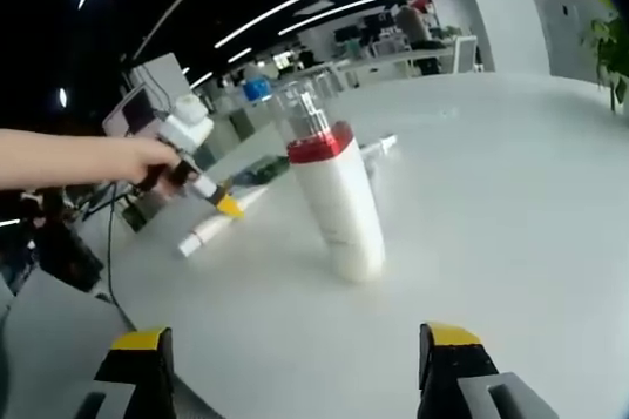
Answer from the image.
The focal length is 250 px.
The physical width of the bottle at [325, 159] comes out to 0.044 m.
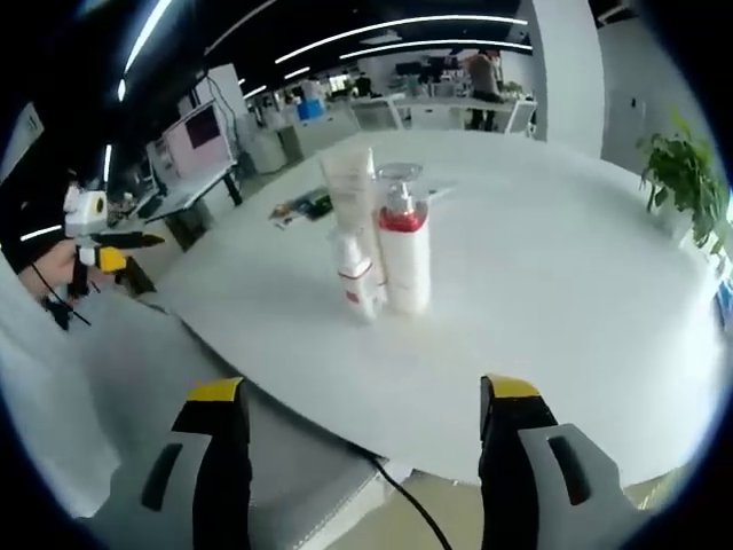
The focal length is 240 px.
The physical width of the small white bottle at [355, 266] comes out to 0.035 m.
